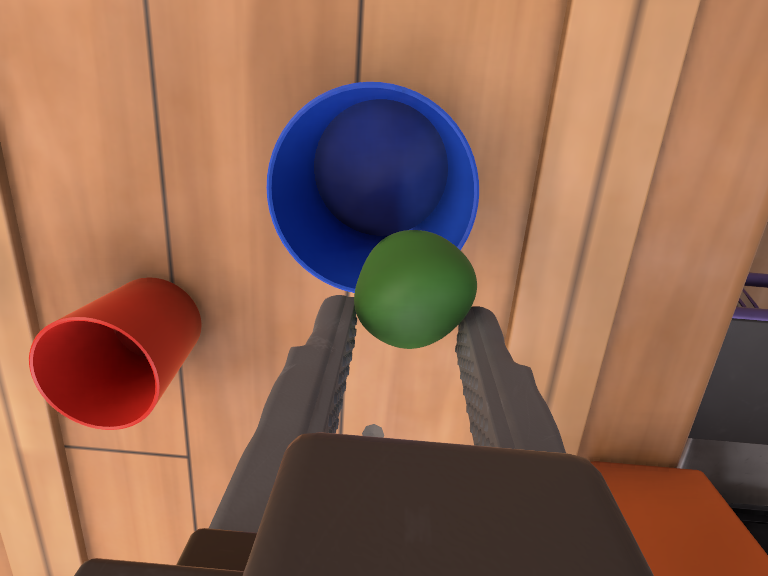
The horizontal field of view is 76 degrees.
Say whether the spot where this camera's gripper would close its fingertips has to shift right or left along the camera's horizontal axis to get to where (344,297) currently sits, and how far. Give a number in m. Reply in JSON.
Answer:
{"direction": "left", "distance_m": 0.021}

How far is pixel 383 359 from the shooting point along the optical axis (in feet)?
1.045

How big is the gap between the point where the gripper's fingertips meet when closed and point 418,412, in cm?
18.0

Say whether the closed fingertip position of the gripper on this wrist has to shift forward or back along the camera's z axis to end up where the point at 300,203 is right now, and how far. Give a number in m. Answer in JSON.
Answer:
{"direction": "forward", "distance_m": 0.070}

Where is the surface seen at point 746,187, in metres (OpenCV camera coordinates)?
(0.198, -0.055, 0.269)

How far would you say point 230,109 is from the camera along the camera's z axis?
0.266 metres

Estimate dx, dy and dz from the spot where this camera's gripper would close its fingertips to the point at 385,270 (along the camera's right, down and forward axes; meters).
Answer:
(-0.007, -0.017, -0.022)

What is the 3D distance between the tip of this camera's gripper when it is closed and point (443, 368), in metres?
0.159

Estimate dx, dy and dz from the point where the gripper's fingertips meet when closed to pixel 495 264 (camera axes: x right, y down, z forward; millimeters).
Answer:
(58, -26, 123)

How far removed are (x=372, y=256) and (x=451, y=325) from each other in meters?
0.034

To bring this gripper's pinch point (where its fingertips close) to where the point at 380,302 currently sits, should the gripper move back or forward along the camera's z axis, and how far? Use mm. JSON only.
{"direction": "back", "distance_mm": 26}

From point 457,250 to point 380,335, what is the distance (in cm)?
3.6

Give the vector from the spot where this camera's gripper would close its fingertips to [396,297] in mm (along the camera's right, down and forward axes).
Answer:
(-4, -9, -28)

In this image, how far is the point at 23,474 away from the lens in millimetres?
357

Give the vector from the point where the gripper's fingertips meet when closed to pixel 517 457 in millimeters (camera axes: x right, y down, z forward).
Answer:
(5, 4, -120)

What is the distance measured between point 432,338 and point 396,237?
3.4 cm

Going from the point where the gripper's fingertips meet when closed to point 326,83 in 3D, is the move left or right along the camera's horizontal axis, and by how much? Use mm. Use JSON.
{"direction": "left", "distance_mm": 38}

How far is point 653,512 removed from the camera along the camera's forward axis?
29.7cm

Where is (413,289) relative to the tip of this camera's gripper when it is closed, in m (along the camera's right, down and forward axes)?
(0.000, -0.012, -0.029)

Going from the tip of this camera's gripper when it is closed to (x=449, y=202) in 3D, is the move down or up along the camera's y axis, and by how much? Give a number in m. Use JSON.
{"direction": "up", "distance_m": 0.055}
